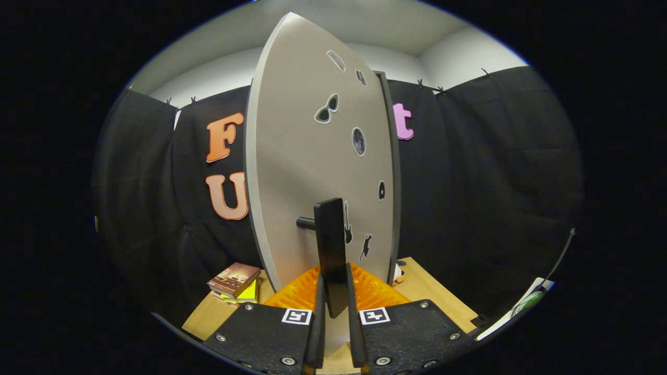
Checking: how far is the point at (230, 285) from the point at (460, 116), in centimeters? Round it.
Around 184 cm, point to point.
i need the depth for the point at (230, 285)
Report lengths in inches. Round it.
The depth is 21 in.
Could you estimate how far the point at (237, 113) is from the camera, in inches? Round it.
About 32 in.
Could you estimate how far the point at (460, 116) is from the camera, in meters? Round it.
Depth: 0.91 m.
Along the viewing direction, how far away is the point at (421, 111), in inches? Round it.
About 39 in.
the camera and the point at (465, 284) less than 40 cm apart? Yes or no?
No.
